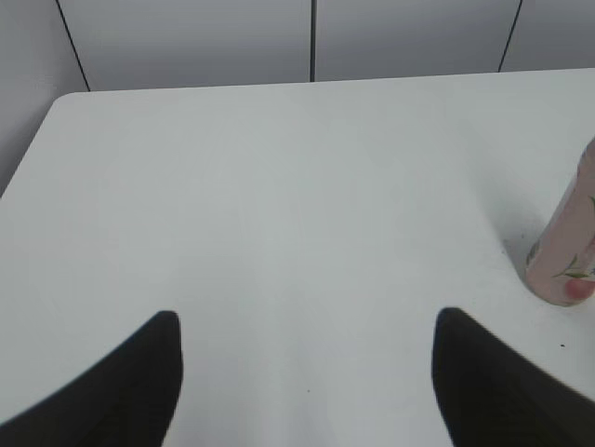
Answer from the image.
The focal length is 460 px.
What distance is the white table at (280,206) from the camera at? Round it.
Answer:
~0.50 meters
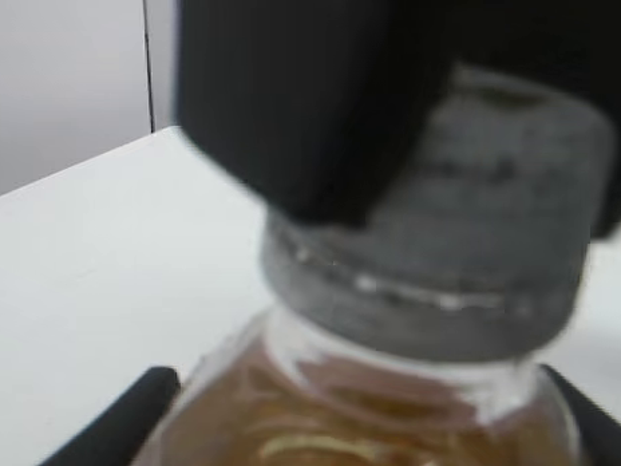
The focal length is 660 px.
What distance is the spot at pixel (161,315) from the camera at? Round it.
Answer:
~0.38 meters
